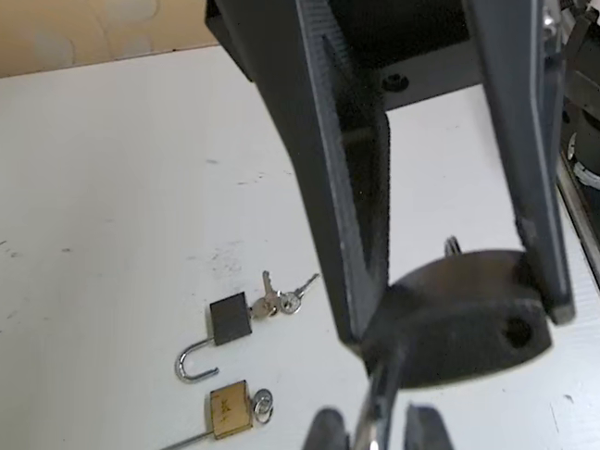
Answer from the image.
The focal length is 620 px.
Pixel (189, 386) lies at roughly 19.7 in from the camera.
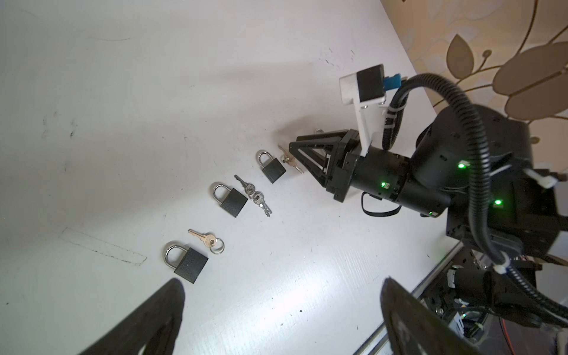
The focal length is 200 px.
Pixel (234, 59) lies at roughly 14.4 in from the camera.
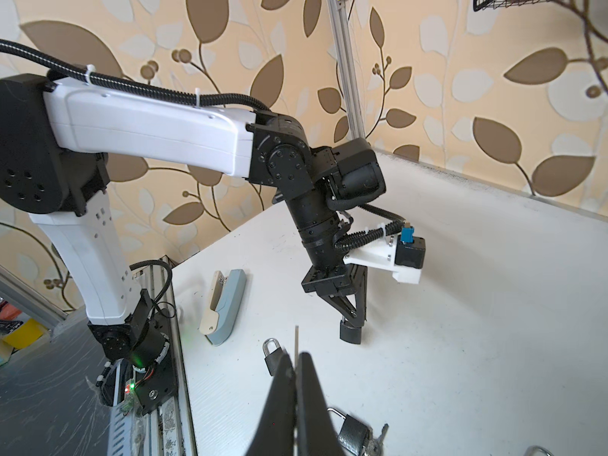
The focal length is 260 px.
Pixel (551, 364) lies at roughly 12.7 in from the camera.
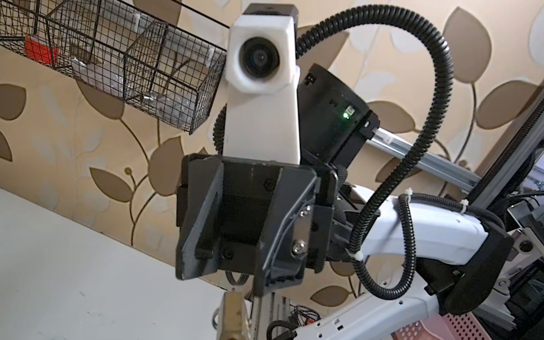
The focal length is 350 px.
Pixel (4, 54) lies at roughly 27.4 in from the camera.
